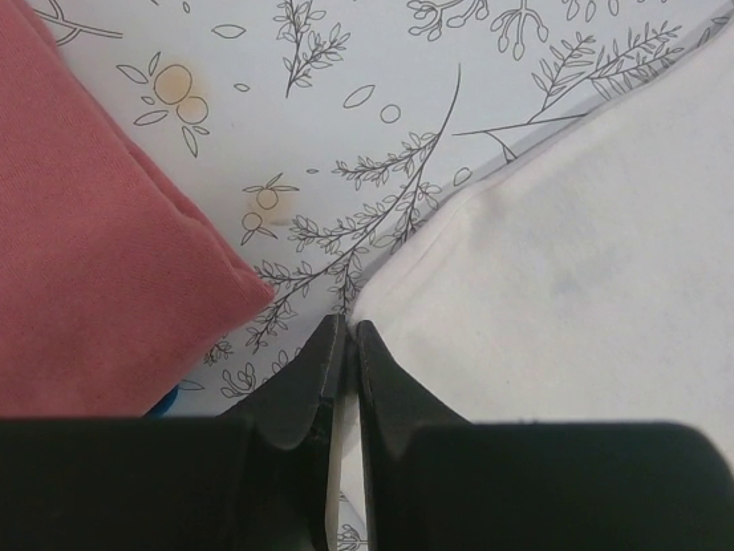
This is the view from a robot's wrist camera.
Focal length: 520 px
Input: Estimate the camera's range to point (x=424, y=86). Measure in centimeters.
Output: Close to 16.4 cm.
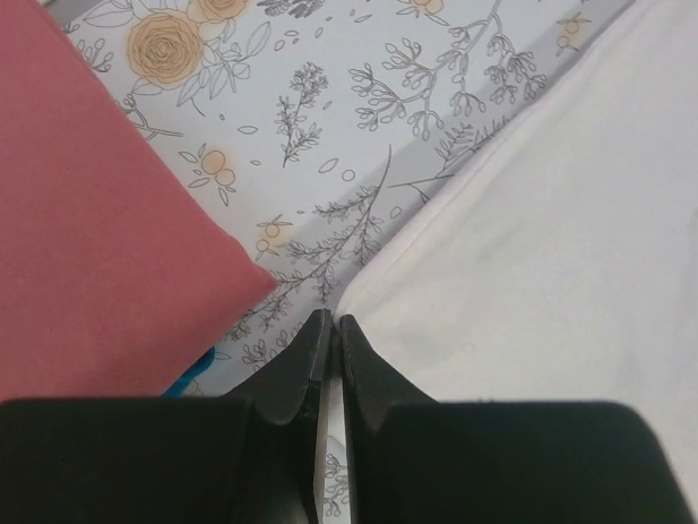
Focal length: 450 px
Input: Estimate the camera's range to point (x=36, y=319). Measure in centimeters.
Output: Close to 17.4 cm.
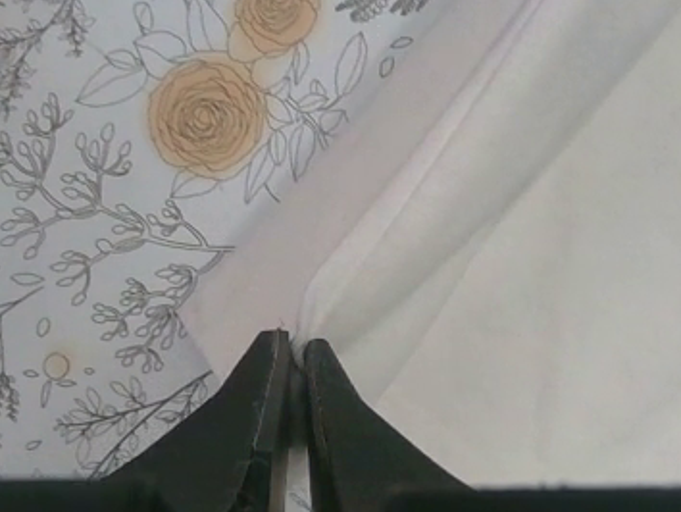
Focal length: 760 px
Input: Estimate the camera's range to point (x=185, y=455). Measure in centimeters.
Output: Close to 8.6 cm.
